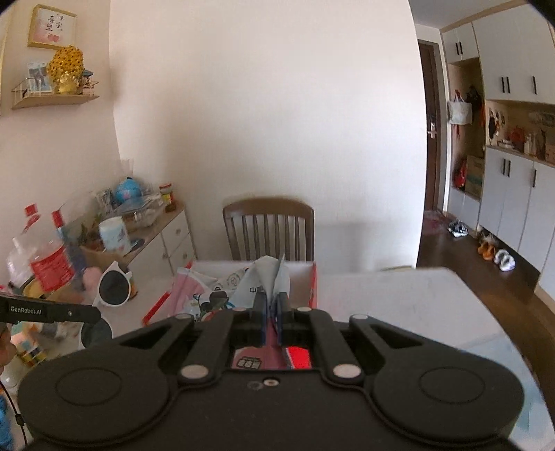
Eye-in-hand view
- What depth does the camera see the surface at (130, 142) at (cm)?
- 115.4 cm
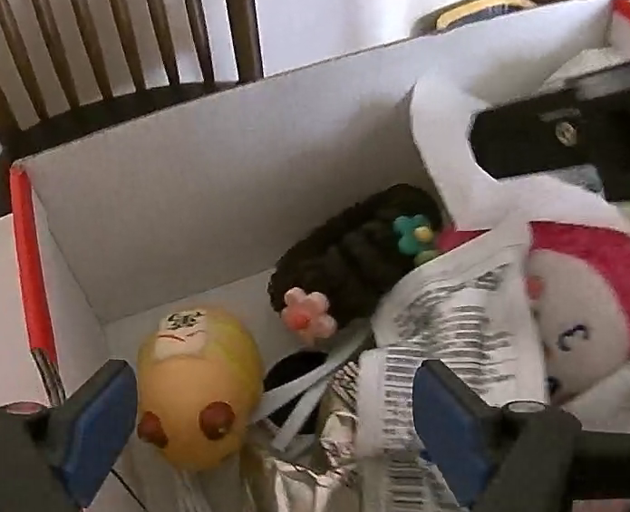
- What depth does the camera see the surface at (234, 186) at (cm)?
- 27.7 cm
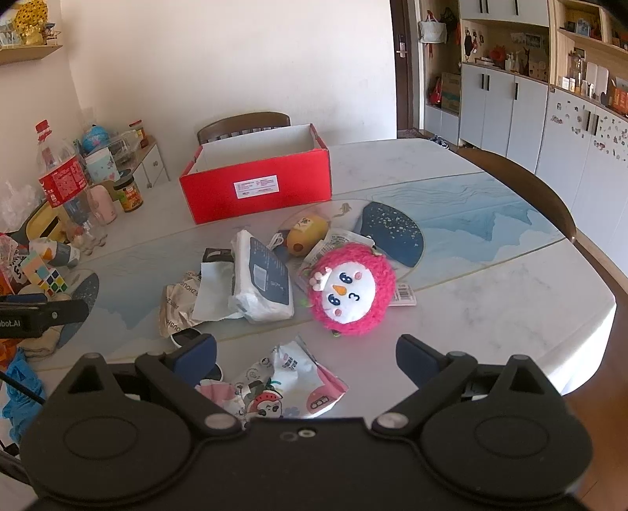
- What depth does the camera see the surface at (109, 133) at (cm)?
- 108.2 cm
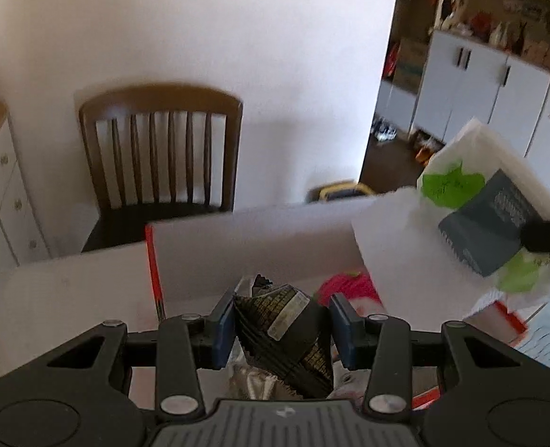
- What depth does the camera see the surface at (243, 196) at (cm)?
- 130.3 cm
